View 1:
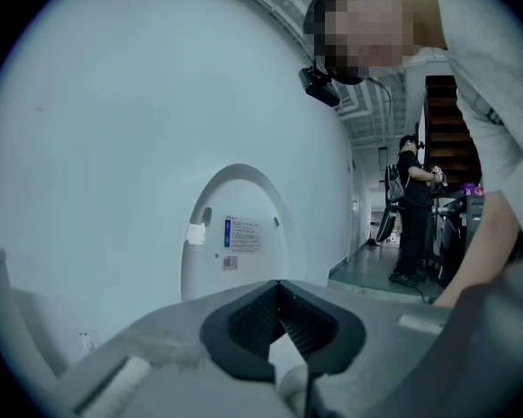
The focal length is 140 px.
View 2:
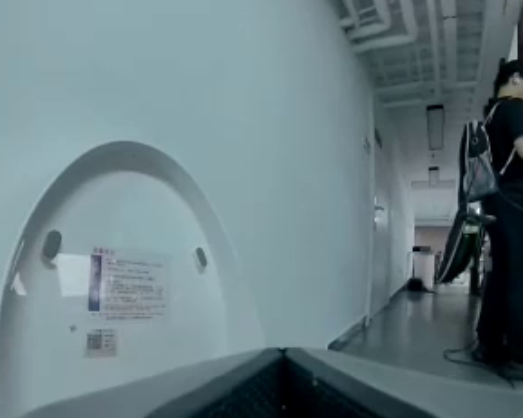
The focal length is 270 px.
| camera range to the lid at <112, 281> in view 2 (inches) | 15 |
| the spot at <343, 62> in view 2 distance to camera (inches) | 68 |
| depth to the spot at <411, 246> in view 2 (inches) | 181 |
